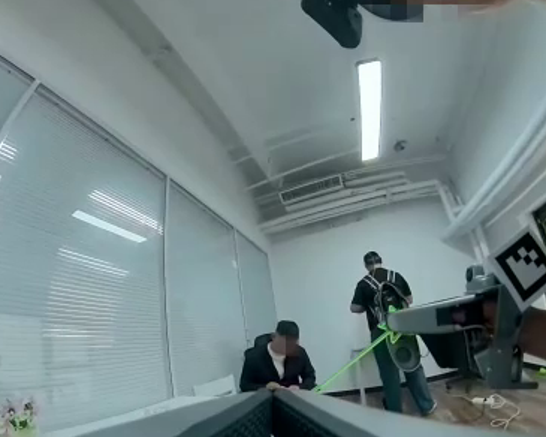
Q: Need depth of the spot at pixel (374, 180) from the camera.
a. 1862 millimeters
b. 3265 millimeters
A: b
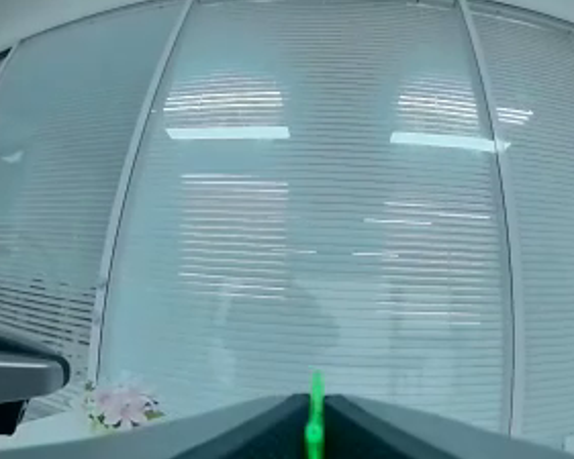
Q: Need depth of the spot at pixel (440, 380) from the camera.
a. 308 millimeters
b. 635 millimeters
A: b
